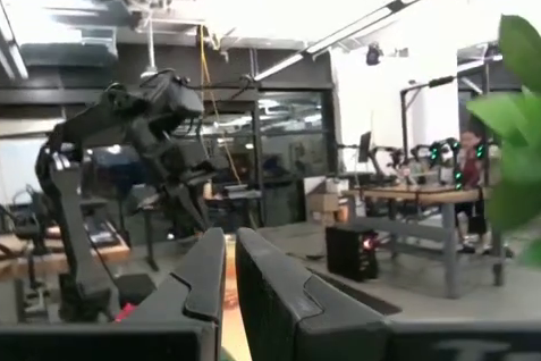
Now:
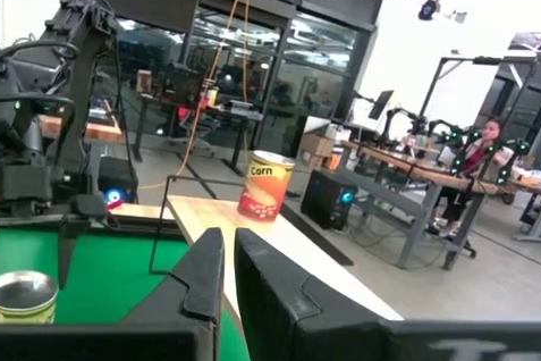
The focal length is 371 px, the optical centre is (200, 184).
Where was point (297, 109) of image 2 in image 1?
[293, 175]
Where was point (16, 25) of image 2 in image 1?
[14, 181]
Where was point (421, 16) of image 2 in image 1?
[369, 63]
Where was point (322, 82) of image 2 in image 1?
[307, 144]
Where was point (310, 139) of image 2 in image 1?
[313, 198]
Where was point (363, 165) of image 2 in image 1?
[372, 207]
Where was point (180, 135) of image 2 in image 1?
[189, 234]
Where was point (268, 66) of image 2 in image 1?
[252, 145]
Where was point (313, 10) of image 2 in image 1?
[274, 87]
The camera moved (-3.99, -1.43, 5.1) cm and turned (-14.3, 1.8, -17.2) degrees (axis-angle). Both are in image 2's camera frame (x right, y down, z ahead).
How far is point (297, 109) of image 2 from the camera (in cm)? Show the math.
Same point in image 1: (293, 175)
Lens distortion: small
With the camera's turn undone = (293, 175) rotated by (14.3, -1.8, 17.2) degrees = (296, 109)
Disparity in x = 296 - 297 = -1 px, too small to triangulate
Depth: about 531.9 cm
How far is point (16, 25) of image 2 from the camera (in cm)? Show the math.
Same point in image 1: (14, 181)
Lens distortion: small
With the camera's turn undone = (14, 181) rotated by (14.3, -1.8, 17.2) degrees = (13, 25)
Disparity in x = 13 - 16 = -3 px, too small to triangulate
Depth: about 385.0 cm
